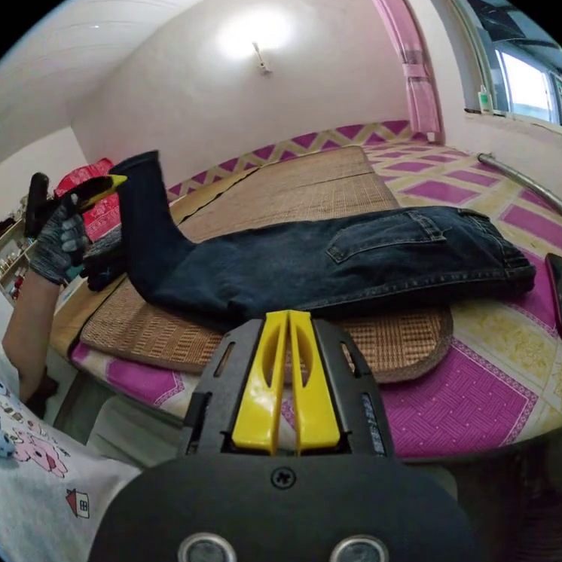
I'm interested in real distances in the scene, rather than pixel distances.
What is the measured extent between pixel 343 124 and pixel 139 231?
1.949 meters

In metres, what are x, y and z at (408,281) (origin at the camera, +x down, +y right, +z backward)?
(-0.003, 0.144, -0.214)

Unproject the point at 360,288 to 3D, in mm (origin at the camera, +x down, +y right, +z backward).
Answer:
(8, 94, -239)

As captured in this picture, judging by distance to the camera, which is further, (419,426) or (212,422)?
(419,426)

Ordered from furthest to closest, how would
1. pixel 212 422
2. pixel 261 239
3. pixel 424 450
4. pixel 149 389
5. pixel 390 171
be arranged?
pixel 390 171 > pixel 261 239 > pixel 149 389 > pixel 424 450 > pixel 212 422

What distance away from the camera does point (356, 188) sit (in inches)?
24.32

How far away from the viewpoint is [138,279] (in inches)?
17.49

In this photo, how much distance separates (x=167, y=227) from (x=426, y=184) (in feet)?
2.490

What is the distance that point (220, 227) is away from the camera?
28.04 inches

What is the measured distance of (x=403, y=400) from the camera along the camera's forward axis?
0.156 metres

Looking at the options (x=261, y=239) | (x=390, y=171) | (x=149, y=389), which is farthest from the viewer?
(x=390, y=171)

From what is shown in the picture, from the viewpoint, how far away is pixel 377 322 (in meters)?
0.227

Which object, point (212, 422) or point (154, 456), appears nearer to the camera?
point (212, 422)

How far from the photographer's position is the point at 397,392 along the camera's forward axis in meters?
0.164

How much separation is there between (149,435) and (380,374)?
1.588 feet

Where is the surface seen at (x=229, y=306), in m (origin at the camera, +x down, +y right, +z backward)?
(0.034, -0.071, -0.285)

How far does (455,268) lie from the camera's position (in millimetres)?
198

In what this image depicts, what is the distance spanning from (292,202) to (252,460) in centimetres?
70.9

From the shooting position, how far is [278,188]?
0.936 metres

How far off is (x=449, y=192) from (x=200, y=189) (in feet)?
7.528

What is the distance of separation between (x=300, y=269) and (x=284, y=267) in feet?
0.112

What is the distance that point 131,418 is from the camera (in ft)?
1.250

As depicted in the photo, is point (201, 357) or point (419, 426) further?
point (201, 357)
